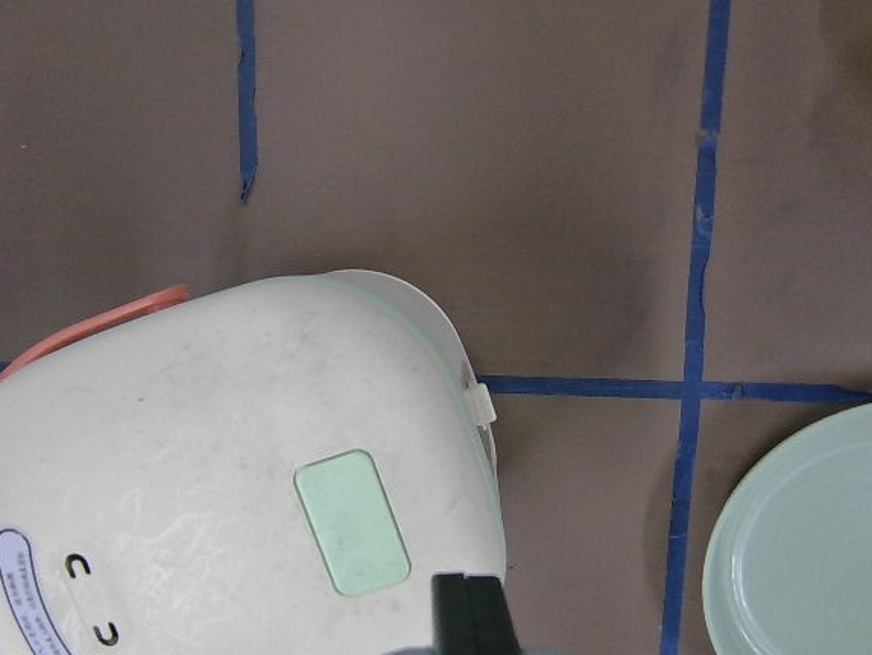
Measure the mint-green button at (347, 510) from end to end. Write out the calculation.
Real span ≈ 4.4 cm
Opposite edges: (329, 460), (376, 588)
Span in the image = √((376 − 329)² + (588 − 460)²) = 136 px
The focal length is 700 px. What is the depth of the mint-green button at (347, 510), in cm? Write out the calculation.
Depth = focal length × real span / span in the image = 700 × 4.4 / 136 = 22.6 cm
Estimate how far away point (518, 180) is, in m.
0.373
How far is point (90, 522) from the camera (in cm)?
22.7
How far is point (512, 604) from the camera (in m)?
0.417
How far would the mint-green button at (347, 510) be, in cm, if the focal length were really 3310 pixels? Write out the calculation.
Depth = focal length × real span / span in the image = 3310 × 4.4 / 136 = 107.1 cm
